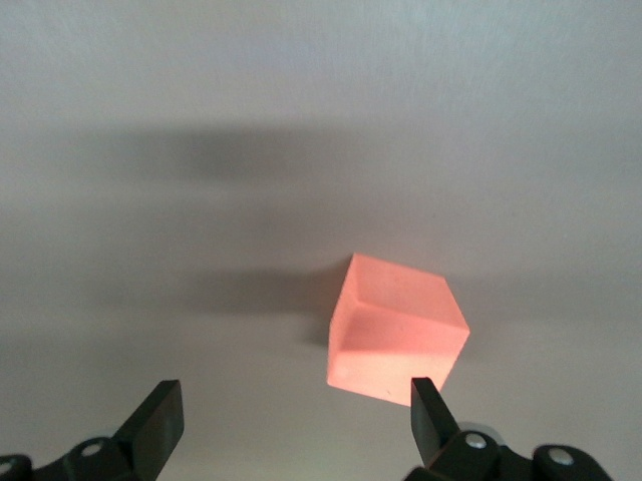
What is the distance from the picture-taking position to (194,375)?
29.4cm

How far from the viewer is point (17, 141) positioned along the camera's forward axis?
0.224m

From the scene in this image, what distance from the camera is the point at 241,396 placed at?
11.80 inches

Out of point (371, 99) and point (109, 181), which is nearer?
point (371, 99)

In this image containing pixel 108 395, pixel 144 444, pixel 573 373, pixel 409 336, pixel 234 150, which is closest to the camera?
pixel 144 444

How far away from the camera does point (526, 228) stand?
233 mm

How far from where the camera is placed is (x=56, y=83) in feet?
0.686

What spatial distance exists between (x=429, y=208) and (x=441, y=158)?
30 mm

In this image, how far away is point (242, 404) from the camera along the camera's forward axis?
0.303 meters

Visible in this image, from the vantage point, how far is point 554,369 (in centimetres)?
27.4

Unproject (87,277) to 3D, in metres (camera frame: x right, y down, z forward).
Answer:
(-0.160, 0.024, 0.261)

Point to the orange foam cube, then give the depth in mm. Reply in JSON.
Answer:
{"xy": [397, 335], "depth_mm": 197}

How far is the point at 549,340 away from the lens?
0.265 meters

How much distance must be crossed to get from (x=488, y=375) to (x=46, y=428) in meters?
0.360

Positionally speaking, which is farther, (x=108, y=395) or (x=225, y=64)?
(x=108, y=395)

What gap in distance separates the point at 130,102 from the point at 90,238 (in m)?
0.094

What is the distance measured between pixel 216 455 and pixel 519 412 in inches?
9.81

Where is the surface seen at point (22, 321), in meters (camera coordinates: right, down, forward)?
(-0.219, 0.058, 0.279)
